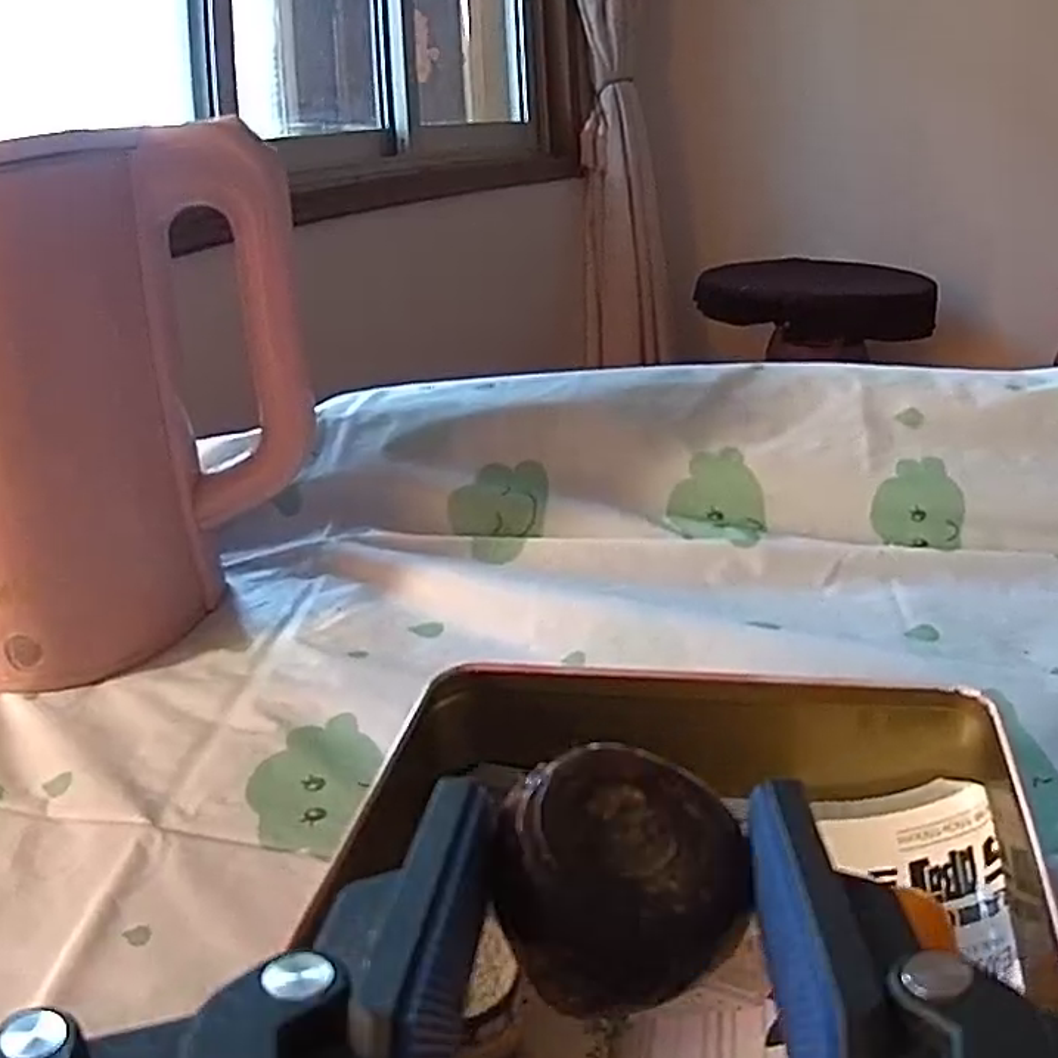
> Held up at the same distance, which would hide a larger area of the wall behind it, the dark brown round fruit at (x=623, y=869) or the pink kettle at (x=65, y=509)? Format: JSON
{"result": "the pink kettle"}
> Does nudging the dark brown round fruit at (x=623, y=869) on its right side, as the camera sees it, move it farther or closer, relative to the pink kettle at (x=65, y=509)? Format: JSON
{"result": "closer"}
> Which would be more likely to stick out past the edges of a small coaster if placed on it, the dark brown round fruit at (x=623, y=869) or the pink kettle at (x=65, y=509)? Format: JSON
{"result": "the pink kettle"}
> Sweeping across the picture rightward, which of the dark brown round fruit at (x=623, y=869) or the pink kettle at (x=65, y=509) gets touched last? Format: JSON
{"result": "the dark brown round fruit"}
